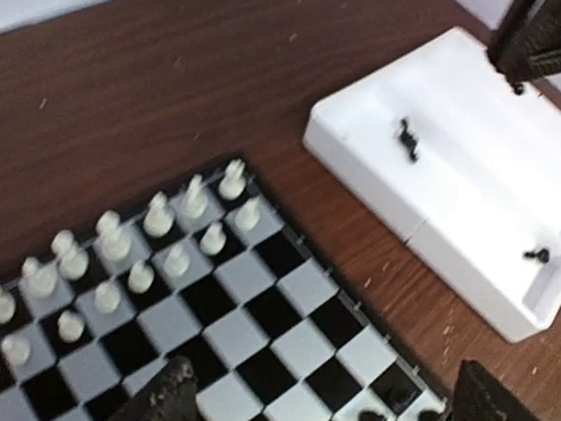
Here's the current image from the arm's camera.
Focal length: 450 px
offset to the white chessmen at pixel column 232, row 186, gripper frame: 7 cm left, 7 cm down, 23 cm forward
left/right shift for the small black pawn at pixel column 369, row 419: 3 cm right
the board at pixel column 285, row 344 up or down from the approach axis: down
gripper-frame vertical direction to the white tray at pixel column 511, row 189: down
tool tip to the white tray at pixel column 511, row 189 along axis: 28 cm
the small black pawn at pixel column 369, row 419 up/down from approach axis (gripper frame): 18 cm down
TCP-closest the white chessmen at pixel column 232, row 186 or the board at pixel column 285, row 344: the board
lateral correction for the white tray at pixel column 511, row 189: right
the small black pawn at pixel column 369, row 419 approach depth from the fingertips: 10 cm
